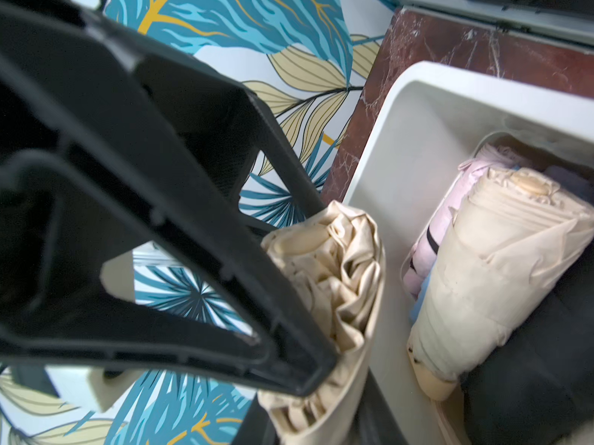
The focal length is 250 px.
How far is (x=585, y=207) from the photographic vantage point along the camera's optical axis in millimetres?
116

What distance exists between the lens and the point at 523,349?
135 mm

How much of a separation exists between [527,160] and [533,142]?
0.044 ft

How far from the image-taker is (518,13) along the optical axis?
242mm

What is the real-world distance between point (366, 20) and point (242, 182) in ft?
1.795

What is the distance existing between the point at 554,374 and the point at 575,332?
24 millimetres

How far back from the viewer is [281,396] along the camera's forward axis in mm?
66

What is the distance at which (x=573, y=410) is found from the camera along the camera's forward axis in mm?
118

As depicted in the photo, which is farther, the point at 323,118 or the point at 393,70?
the point at 323,118

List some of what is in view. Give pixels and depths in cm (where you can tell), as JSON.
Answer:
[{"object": "black umbrella", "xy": [582, 329], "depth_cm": 11.2}, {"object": "pink umbrella", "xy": [455, 204]}, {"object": "box wall", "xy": [425, 113], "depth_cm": 20.2}]

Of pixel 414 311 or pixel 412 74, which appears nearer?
pixel 412 74

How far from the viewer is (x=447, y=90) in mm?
147

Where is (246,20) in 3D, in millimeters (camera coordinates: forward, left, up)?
(463, 89, 340)

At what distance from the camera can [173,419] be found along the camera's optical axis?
55.5cm

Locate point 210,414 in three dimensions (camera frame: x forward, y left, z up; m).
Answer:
(0.574, 0.187, -0.395)

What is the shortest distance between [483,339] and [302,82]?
53.9 cm

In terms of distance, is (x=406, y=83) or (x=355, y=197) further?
(x=355, y=197)

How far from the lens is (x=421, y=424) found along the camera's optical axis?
0.183m
